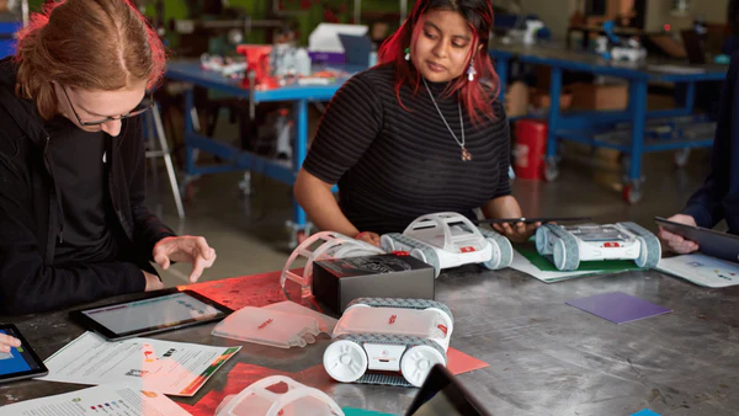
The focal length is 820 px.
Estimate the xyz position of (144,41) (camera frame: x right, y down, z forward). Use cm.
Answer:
(-45, -33, 165)

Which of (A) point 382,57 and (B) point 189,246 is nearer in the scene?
(B) point 189,246

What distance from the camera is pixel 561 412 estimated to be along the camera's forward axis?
1.23 meters

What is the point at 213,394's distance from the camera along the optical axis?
1269 mm

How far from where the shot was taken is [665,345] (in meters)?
1.48

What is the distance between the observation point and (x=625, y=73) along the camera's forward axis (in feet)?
17.2

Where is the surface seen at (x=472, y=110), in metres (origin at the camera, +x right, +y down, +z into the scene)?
(0.29, -0.28, 2.35)

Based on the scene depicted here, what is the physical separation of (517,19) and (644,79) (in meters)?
2.94

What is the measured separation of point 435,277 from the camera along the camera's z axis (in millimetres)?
1725

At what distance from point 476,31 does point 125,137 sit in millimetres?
960

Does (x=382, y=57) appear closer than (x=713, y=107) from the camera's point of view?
Yes

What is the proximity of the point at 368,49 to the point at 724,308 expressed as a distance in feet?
11.9

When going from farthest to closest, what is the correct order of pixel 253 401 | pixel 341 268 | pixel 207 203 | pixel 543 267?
1. pixel 207 203
2. pixel 543 267
3. pixel 341 268
4. pixel 253 401

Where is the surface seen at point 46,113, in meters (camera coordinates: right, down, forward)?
(-0.68, -0.20, 1.73)

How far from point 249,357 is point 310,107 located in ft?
24.6

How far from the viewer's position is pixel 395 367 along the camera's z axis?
1268 mm

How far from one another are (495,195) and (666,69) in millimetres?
3260

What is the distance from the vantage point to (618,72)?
17.4ft

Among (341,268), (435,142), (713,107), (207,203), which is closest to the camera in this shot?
(341,268)

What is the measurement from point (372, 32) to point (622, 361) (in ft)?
27.5

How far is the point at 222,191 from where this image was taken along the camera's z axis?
18.3 feet

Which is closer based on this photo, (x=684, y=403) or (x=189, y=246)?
(x=684, y=403)

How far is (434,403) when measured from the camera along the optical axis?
0.95 meters
